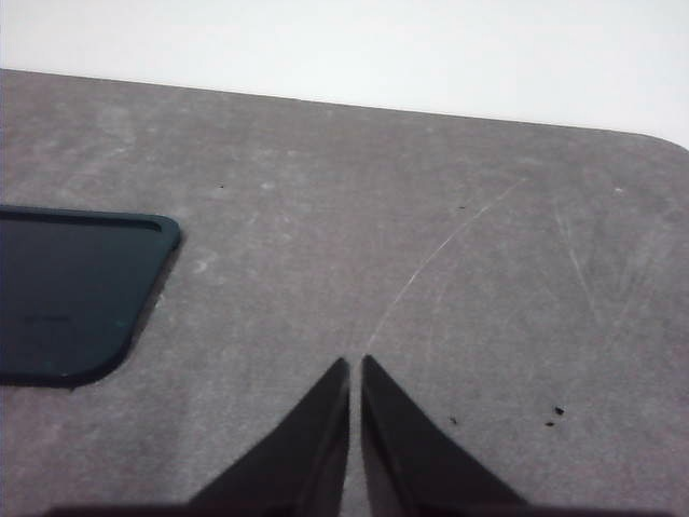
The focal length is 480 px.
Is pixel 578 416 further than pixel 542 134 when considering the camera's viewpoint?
No

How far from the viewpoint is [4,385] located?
24.5cm

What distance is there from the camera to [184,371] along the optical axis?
26.4 centimetres

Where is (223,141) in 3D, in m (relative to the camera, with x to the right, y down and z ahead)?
(-0.131, -0.127, 0.532)

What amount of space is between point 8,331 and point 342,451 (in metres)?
0.246

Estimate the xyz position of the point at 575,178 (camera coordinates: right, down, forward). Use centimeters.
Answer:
(26.5, -9.2, 55.5)

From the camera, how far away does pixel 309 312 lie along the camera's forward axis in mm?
316

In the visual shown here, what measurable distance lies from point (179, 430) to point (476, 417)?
0.494ft

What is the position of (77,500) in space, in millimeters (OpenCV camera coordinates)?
(-110, 100, 203)

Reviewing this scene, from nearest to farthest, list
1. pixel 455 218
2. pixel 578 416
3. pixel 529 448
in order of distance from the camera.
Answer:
pixel 529 448 → pixel 578 416 → pixel 455 218

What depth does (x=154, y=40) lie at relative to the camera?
2.134 ft

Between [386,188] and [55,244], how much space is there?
11.28 inches

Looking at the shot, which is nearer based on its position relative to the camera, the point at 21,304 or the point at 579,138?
the point at 21,304

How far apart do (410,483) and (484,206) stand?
1.404 feet

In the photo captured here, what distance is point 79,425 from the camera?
0.231 m

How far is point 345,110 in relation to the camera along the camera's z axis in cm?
67.1

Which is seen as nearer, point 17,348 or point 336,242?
point 17,348

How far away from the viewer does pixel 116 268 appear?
32.5cm

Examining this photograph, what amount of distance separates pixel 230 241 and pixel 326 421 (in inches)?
11.83

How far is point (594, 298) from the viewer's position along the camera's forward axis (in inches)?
14.23

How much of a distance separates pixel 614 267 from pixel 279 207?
28.6 cm

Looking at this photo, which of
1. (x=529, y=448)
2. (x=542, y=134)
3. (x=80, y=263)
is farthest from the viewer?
(x=542, y=134)

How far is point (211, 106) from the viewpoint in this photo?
2.051 feet
